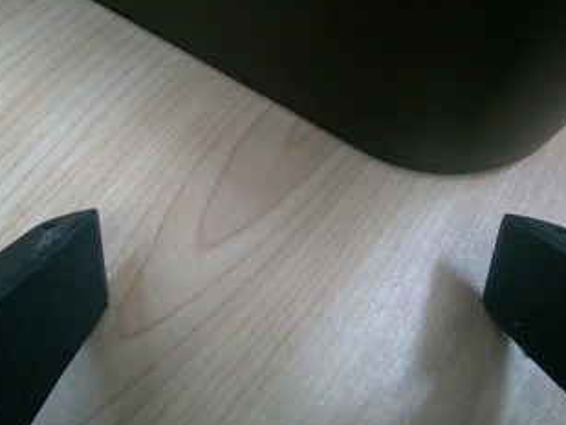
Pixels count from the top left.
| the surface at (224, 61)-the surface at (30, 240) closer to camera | The surface at (30, 240). |
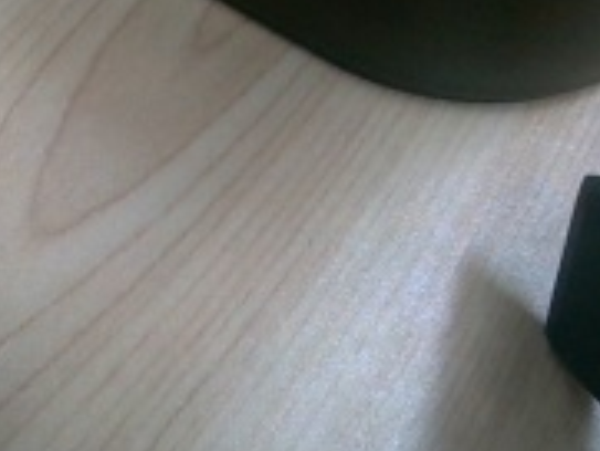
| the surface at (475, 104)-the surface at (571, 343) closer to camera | The surface at (571, 343). |
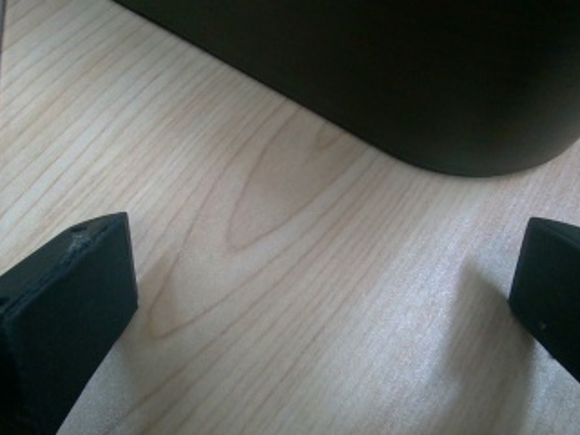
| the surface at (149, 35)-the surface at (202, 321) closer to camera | The surface at (202, 321). |
